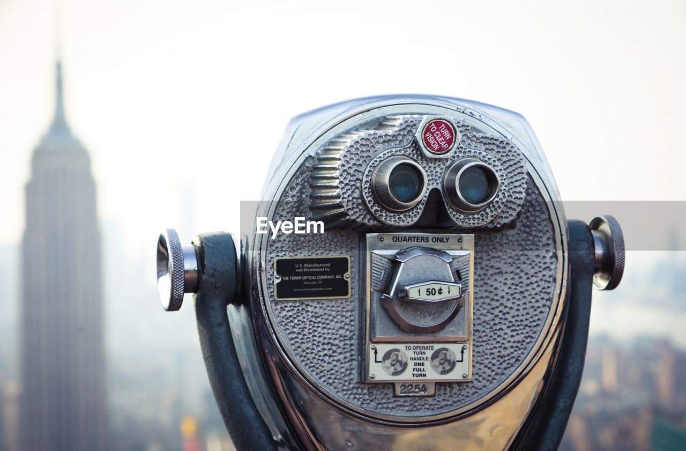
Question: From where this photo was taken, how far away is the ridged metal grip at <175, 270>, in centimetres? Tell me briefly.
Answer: Looking through the camera, the ridged metal grip at <175, 270> is about 92.1 cm away.

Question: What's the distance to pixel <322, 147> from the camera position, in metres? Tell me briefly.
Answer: Pixel <322, 147> appears at a camera distance of 0.931 m.

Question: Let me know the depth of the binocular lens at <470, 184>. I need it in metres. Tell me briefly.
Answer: The distance between the lens and the binocular lens at <470, 184> is 0.931 m.

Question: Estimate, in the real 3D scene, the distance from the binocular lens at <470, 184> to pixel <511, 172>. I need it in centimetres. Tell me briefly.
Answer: As the crow flies, the binocular lens at <470, 184> to pixel <511, 172> is 4.6 cm.

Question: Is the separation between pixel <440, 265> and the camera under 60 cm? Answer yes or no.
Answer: no

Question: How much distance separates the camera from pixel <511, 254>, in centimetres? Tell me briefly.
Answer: From the viewpoint of this photo, pixel <511, 254> is 96.4 cm away.

